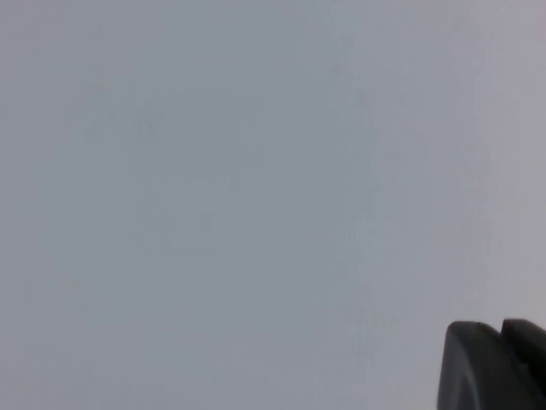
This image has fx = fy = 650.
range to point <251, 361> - 0.46 metres
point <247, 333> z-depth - 0.46 metres
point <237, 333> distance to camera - 0.46 metres
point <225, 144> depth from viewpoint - 0.45 metres
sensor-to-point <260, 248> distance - 0.45 metres
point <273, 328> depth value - 0.46 metres
